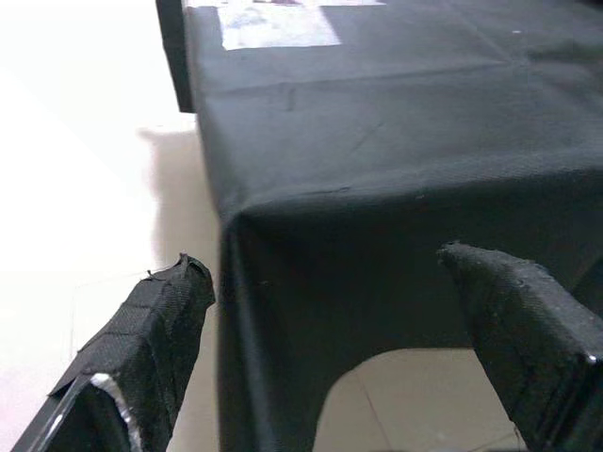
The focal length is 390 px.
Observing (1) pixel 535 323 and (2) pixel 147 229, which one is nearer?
(1) pixel 535 323

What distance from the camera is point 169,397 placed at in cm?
7.5

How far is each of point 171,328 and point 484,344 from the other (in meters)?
0.068

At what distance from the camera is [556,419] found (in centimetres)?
6.4

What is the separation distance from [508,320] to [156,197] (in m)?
1.151

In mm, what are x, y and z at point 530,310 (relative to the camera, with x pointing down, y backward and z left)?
(15, -69, -41)

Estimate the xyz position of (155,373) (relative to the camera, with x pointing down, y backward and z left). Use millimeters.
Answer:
(27, -70, 28)

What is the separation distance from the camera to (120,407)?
0.200ft

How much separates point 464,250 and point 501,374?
30mm

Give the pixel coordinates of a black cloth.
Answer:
(376,141)

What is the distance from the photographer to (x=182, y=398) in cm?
8.2

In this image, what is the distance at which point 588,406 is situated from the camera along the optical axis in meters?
0.062

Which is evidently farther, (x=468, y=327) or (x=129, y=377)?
(x=468, y=327)

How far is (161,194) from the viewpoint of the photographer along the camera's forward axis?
1.124 meters

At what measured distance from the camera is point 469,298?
0.303 ft

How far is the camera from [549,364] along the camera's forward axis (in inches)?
2.51

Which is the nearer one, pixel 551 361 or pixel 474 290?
pixel 551 361
